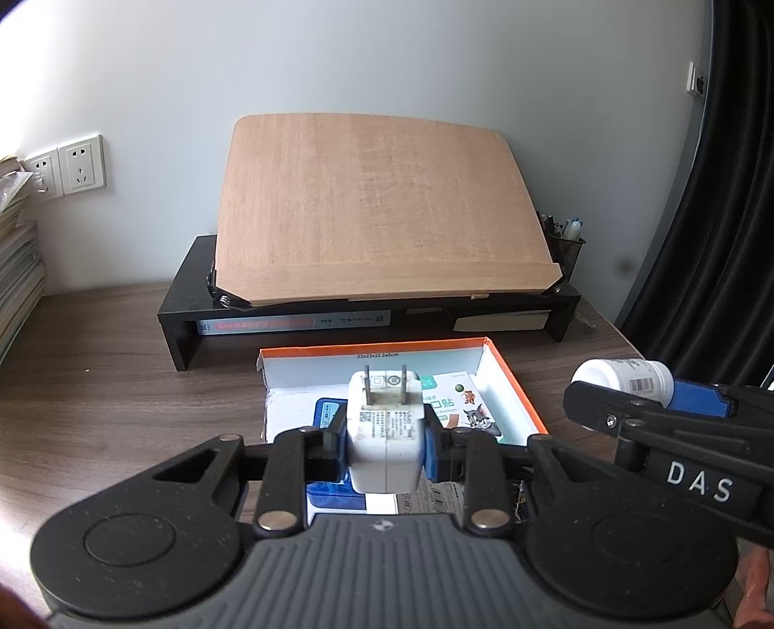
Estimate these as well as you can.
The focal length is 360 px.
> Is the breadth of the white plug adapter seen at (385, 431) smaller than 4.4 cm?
Yes
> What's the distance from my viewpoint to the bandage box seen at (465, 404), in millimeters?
301 mm
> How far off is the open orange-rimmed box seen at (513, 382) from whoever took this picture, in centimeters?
30.9 cm
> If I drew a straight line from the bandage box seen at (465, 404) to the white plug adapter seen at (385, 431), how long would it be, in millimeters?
201 mm
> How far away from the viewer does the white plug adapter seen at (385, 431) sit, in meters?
0.114 m
